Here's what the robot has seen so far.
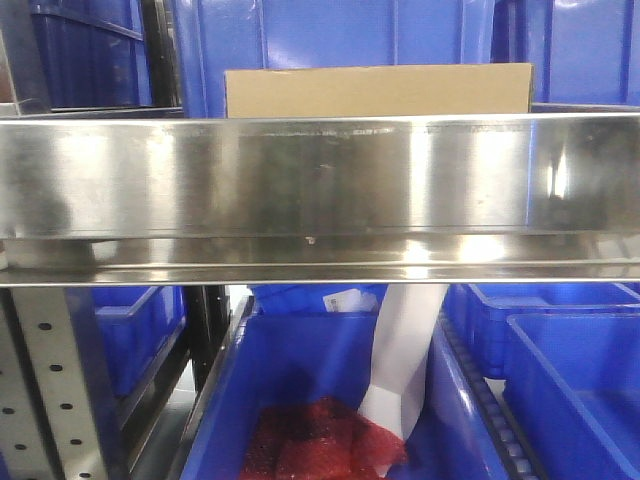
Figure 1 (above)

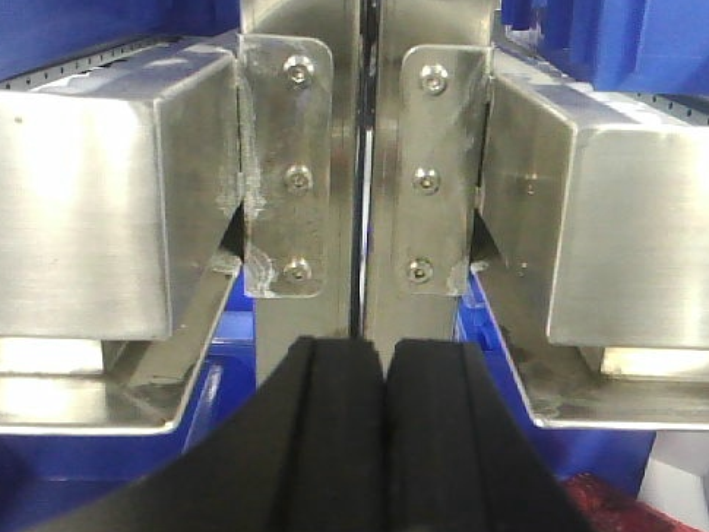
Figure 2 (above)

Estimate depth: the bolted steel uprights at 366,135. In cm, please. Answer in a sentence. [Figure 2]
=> The z-distance from the camera to the bolted steel uprights at 366,135 is 33.8 cm.
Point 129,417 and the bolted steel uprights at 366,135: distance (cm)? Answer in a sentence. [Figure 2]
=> The straight-line distance between point 129,417 and the bolted steel uprights at 366,135 is 17.5 cm.
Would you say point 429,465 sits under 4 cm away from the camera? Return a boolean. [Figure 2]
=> False
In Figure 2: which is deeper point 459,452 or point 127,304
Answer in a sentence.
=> Of point 459,452 and point 127,304, the more remote from the camera is point 127,304.
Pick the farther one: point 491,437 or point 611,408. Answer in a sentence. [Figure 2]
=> Of point 491,437 and point 611,408, the more distant from the viewpoint is point 611,408.
